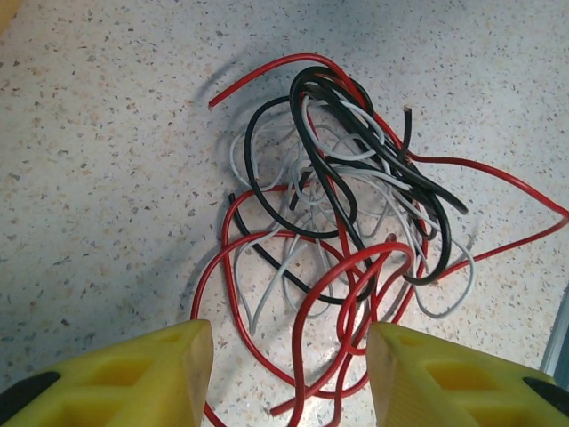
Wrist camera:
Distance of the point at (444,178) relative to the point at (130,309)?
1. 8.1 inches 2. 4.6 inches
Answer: 1.
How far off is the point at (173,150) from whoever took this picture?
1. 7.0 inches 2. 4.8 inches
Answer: 1.
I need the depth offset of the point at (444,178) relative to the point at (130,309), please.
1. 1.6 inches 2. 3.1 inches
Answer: 2.
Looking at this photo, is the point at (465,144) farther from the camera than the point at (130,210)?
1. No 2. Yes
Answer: 2.
